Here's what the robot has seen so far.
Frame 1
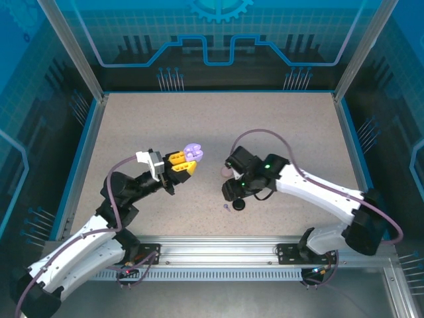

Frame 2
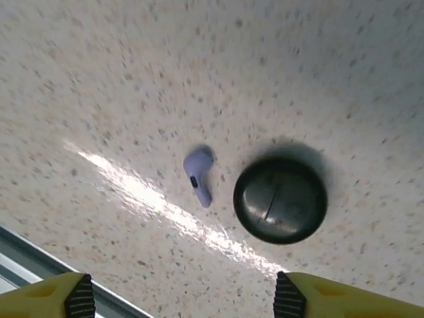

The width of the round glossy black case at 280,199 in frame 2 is 2 inches.
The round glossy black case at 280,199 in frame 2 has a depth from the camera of 8 inches.
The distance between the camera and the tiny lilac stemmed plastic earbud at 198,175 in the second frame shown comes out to 8 inches.
